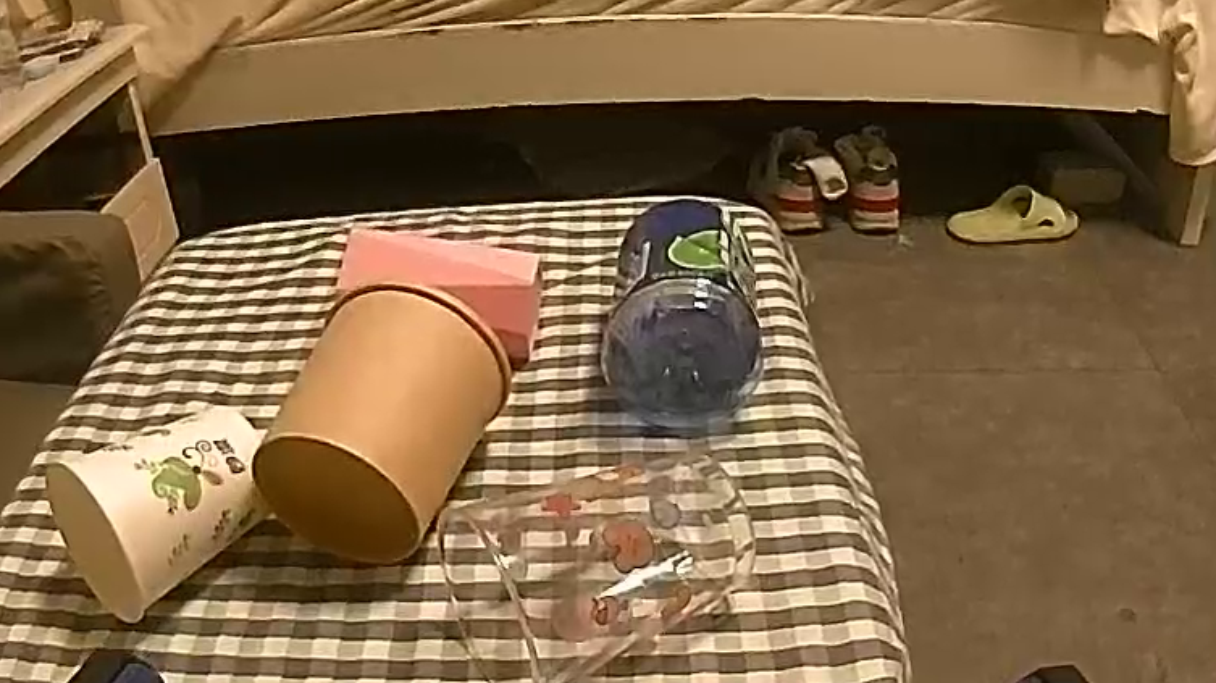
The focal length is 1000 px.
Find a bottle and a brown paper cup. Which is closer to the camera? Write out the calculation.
Bottle: at (683, 331), depth ≈ 43.0 cm
Brown paper cup: at (396, 396), depth ≈ 37.3 cm
Comparison: 37.3 < 43.0
Closer to the camera: brown paper cup
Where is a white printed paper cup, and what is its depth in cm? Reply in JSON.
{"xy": [154, 506], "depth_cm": 34.6}
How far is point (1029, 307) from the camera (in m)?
1.423
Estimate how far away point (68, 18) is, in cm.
146.4
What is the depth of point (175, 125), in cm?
153.6
